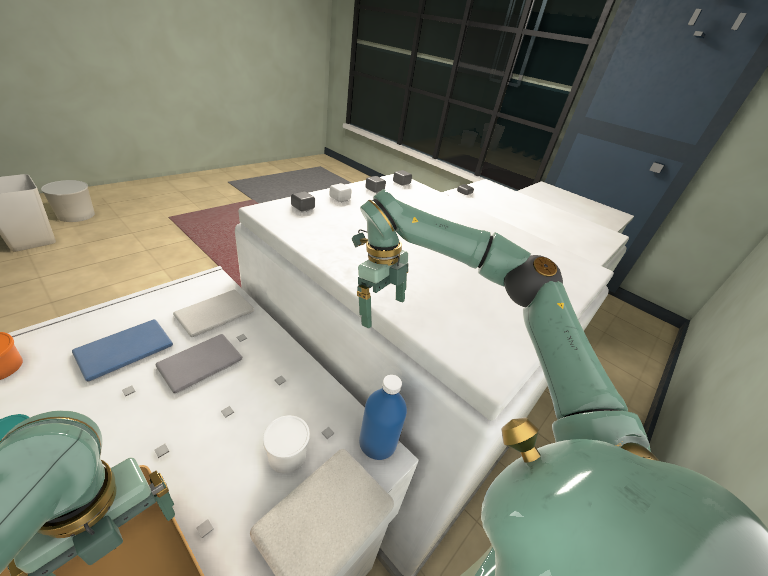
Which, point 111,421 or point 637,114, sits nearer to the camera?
point 111,421

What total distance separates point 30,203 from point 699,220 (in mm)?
4961

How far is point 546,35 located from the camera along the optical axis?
293.2 centimetres

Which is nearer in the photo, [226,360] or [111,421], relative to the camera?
[111,421]

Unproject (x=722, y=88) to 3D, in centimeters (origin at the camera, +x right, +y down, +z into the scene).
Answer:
(226.7, -133.6, 236.9)

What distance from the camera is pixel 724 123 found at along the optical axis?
7.941ft

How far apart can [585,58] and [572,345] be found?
326.1 cm

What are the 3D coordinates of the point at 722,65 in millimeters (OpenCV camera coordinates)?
(2233, -1468, 2333)

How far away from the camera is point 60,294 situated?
234.2cm

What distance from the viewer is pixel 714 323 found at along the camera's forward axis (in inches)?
90.03

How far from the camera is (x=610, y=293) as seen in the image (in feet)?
10.945

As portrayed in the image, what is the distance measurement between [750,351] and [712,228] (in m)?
1.670

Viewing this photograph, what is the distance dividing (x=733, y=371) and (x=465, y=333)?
1500 mm

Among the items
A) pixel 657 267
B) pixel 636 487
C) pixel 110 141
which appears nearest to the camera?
pixel 636 487

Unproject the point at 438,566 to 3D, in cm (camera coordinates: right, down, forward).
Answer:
(22.3, 113.7, 144.5)

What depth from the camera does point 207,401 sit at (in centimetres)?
95.4

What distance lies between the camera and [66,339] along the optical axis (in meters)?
1.048

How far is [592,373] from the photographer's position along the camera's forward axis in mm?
479

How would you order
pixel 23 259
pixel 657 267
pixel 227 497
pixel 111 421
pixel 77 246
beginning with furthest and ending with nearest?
pixel 657 267
pixel 77 246
pixel 23 259
pixel 111 421
pixel 227 497

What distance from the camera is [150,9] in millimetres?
3239

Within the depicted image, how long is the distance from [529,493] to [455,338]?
68.4cm

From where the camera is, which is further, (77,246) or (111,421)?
(77,246)

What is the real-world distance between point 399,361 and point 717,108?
3.061 m
